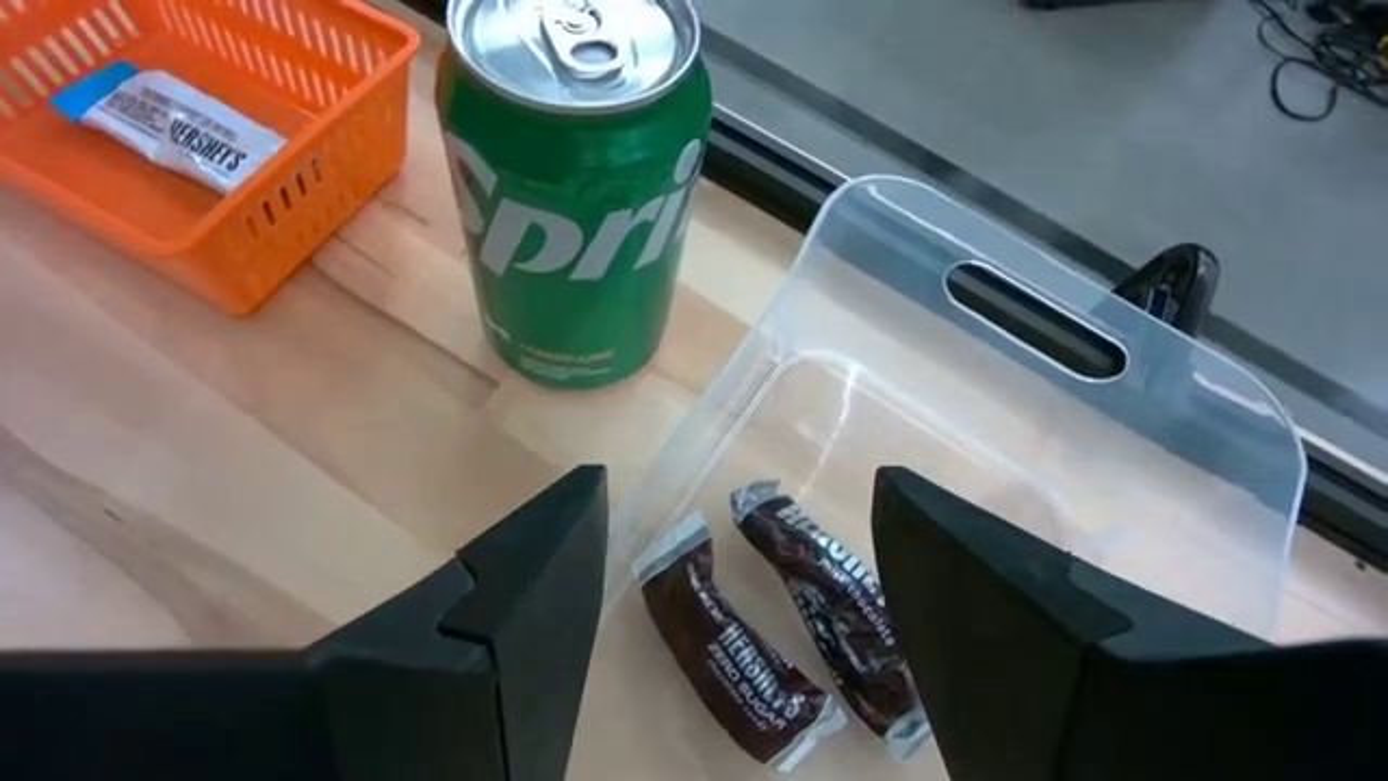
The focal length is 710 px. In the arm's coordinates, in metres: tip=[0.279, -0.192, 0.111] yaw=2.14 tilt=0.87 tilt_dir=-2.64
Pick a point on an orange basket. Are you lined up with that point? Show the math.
Orange basket: pixel (300, 61)
Spot straight below the gripper: (699, 626)
Gap right in the image ≈ -0.155 m
Gap up in the image ≈ 0.201 m
Image right, in the arm's axes = (cos(yaw), sin(yaw)) = (cos(2.14), sin(2.14)) = (-0.539, 0.842)
Image up, in the arm's axes = (-sin(yaw), cos(yaw)) = (-0.842, -0.539)
Move = gap right · image right + gap up · image up = -0.155 · (-0.539, 0.842) + 0.201 · (-0.842, -0.539) = (-0.086, -0.239) m
Goal = tip + move = (0.279, -0.192) + (-0.086, -0.239) = (0.193, -0.431) m
Length of the move = √((-0.086)² + (-0.239)²) = 0.254 m
Lined up (within 0.02 m)? 0.254 ≥ 0.02, so no
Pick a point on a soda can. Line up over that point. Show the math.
Soda can: pixel (571, 87)
Spot straight below the gripper: (699, 626)
Gap right in the image ≈ -0.037 m
Gap up in the image ≈ 0.088 m
Image right, in the arm's axes = (cos(yaw), sin(yaw)) = (cos(2.14), sin(2.14)) = (-0.539, 0.842)
Image up, in the arm's axes = (-sin(yaw), cos(yaw)) = (-0.842, -0.539)
Move = gap right · image right + gap up · image up = -0.037 · (-0.539, 0.842) + 0.088 · (-0.842, -0.539) = (-0.054, -0.079) m
Goal = tip + move = (0.279, -0.192) + (-0.054, -0.079) = (0.225, -0.271) m
Length of the move = √((-0.054)² + (-0.079)²) = 0.096 m
Lined up before the move (within 0.02 m)? 0.096 ≥ 0.02, so no
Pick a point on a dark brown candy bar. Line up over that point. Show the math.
Dark brown candy bar: pixel (831, 582)
Spot straight below the gripper: (699, 626)
Gap right in the image ≈ 0.038 m
Gap up in the image ≈ 0.013 m
Image right, in the arm's axes = (cos(yaw), sin(yaw)) = (cos(2.14), sin(2.14)) = (-0.539, 0.842)
Image up, in the arm's axes = (-sin(yaw), cos(yaw)) = (-0.842, -0.539)
Move = gap right · image right + gap up · image up = 0.038 · (-0.539, 0.842) + 0.013 · (-0.842, -0.539) = (-0.031, 0.025) m
Goal = tip + move = (0.279, -0.192) + (-0.031, 0.025) = (0.248, -0.167) m
Length of the move = √((-0.031)² + 0.025²) = 0.040 m
Lined up before the move (within 0.02 m)? 0.040 ≥ 0.02, so no
